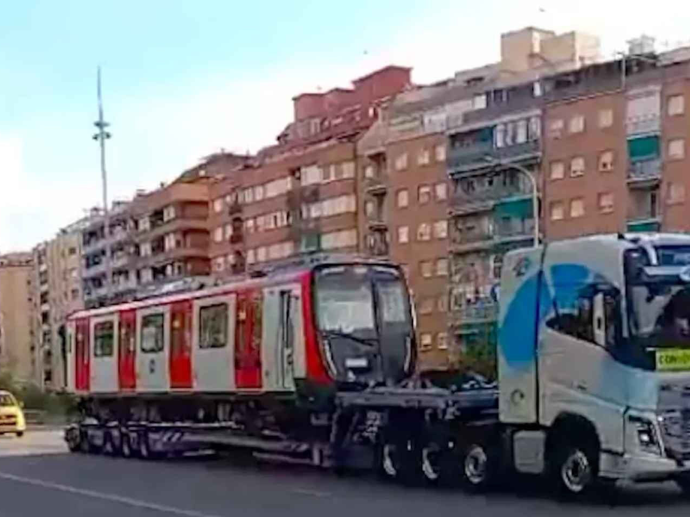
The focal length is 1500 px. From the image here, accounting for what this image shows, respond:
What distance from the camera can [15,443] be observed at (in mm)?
44445

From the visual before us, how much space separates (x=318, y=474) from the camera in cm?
2701

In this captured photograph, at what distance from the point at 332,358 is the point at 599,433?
8.06 m

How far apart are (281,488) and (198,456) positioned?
1148cm

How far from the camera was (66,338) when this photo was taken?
41339mm

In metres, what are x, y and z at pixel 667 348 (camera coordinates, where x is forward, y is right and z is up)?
(18.32, 3.92, -1.09)

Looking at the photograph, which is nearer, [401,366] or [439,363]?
[401,366]

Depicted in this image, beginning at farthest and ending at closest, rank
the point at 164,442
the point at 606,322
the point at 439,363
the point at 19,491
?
1. the point at 439,363
2. the point at 164,442
3. the point at 19,491
4. the point at 606,322

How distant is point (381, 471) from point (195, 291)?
9174mm

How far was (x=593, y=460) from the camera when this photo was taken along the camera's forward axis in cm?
1894

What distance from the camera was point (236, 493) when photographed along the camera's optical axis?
2288 centimetres

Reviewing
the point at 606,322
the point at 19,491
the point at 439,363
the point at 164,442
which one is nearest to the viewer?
the point at 606,322

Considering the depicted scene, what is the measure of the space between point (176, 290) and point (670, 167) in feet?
152

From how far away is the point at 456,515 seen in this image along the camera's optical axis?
18138mm

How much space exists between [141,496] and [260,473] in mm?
5152

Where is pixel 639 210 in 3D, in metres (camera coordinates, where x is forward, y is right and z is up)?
(77.51, 15.14, 2.48)

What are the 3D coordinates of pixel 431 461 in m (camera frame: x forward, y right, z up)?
(22.59, 1.30, -3.05)

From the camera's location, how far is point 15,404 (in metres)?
50.1

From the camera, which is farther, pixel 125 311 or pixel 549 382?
pixel 125 311

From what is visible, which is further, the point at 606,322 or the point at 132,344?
the point at 132,344

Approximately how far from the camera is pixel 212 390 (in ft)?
99.7

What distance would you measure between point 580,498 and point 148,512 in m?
5.66

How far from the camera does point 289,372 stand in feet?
87.7
